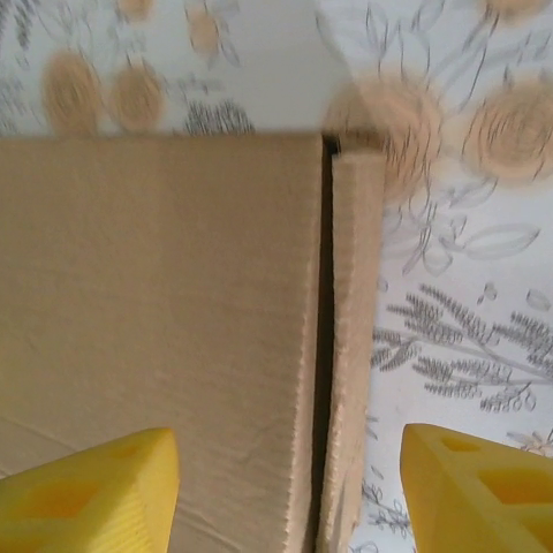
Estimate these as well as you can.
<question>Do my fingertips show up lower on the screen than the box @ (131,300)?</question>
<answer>yes</answer>
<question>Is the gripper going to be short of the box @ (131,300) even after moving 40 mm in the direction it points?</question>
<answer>yes</answer>
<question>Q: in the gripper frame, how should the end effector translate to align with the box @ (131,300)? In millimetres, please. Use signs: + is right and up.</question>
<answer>[-50, 3]</answer>
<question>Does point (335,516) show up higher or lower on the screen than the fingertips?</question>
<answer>lower</answer>
